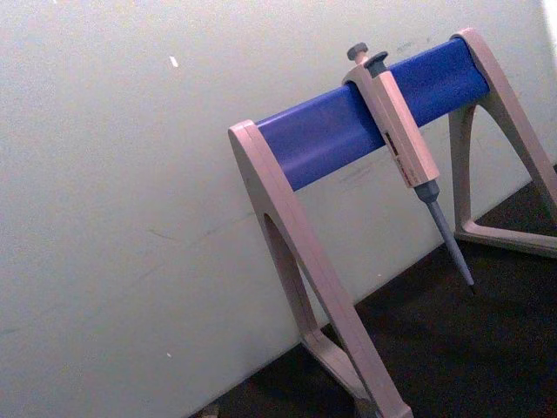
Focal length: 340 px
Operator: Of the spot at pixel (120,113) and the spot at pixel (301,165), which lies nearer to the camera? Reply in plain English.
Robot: Comparing how far the spot at pixel (120,113) and the spot at pixel (301,165) are from the camera, the nearer is the spot at pixel (301,165).
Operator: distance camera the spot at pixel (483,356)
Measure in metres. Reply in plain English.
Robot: The distance from the camera to the spot at pixel (483,356) is 0.336 metres.
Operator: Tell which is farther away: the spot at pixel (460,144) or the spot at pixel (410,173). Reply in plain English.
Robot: Depth comparison of the spot at pixel (460,144) and the spot at pixel (410,173): the farther is the spot at pixel (460,144).
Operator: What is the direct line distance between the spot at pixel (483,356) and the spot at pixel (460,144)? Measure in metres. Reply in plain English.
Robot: The spot at pixel (483,356) and the spot at pixel (460,144) sit about 0.249 metres from each other.
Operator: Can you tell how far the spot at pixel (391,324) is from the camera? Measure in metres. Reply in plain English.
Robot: The distance between the camera and the spot at pixel (391,324) comes out to 0.429 metres.
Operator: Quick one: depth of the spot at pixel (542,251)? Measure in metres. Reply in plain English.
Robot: In camera coordinates, the spot at pixel (542,251) has a depth of 0.412 metres.
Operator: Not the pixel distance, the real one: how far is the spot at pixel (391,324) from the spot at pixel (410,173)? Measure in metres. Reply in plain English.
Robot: The spot at pixel (391,324) and the spot at pixel (410,173) are 0.223 metres apart.
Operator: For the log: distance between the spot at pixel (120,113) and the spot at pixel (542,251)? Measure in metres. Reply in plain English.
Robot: Taking depth into account, the spot at pixel (120,113) and the spot at pixel (542,251) are 0.522 metres apart.
